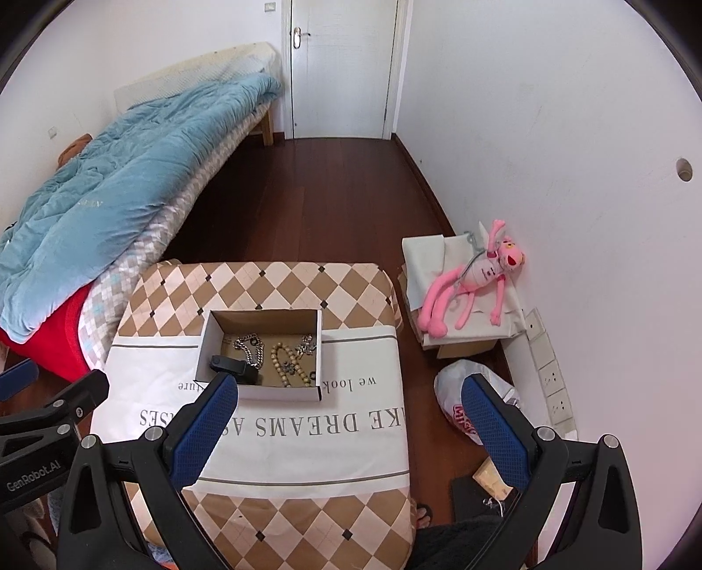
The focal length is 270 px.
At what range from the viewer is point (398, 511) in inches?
11.31

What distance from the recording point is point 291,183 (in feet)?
5.22

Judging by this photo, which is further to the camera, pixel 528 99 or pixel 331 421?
pixel 528 99

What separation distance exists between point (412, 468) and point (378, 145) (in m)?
2.28

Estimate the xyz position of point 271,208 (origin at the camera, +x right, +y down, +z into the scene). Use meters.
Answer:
(-0.429, -0.501, 1.414)

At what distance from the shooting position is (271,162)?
178.1cm

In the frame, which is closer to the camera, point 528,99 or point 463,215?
point 528,99

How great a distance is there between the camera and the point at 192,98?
47.52 inches

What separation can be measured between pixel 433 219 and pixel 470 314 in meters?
0.81

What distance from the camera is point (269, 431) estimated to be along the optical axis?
35.2cm

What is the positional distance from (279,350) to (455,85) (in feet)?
4.51

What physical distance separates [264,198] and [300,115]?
3.473ft

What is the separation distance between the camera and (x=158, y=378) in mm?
377

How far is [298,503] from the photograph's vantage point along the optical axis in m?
0.29

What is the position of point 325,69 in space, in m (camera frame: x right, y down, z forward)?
(-0.180, -1.804, 1.557)

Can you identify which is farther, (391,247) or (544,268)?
(391,247)

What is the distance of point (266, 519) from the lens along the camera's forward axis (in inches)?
10.56

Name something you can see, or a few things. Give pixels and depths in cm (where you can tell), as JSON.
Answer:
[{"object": "blue quilt", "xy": [110, 189]}, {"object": "pink plush toy", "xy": [474, 281], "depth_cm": 81.2}, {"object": "door", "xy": [345, 66], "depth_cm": 154.9}]
